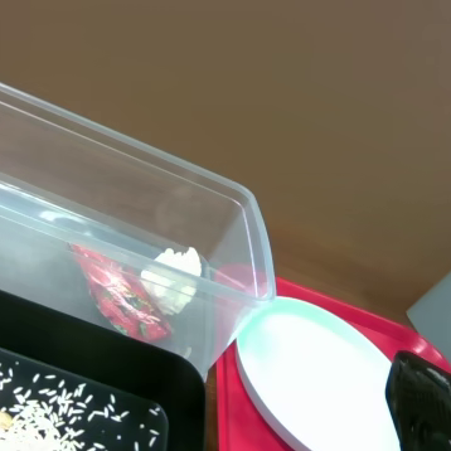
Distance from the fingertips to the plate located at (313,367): 32 cm.
